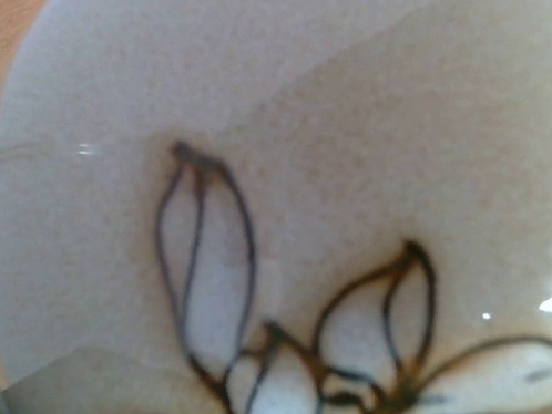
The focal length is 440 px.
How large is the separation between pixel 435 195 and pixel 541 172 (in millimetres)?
70

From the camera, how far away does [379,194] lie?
11.11 inches

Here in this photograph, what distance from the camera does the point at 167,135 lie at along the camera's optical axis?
31.5 centimetres

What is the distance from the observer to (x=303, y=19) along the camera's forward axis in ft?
0.977

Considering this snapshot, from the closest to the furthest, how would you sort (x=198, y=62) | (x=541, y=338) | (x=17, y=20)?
(x=541, y=338), (x=198, y=62), (x=17, y=20)

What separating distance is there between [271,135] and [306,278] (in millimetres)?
100

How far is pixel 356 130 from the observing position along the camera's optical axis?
0.941 ft

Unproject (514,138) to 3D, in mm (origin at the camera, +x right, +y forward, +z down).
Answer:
(155, 274, -44)

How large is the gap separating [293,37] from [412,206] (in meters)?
0.143

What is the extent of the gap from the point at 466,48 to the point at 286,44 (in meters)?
0.122

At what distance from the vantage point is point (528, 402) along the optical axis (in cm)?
26.2

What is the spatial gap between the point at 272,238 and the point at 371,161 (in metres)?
0.084

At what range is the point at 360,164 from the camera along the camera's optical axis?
0.934 feet

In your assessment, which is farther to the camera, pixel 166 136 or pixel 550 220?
pixel 166 136

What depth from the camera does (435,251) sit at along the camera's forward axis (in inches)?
10.88

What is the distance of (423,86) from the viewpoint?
11.14 inches

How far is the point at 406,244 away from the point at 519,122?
0.109 metres

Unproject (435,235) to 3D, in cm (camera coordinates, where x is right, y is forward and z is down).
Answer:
(10.3, 27.6, 1.8)

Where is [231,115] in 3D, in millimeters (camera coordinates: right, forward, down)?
(-31, 306, -65)

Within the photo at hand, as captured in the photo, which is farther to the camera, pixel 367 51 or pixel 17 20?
pixel 17 20

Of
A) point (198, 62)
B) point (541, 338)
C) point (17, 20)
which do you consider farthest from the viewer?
point (17, 20)

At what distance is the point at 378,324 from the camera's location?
0.280 metres

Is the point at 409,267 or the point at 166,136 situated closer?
the point at 409,267
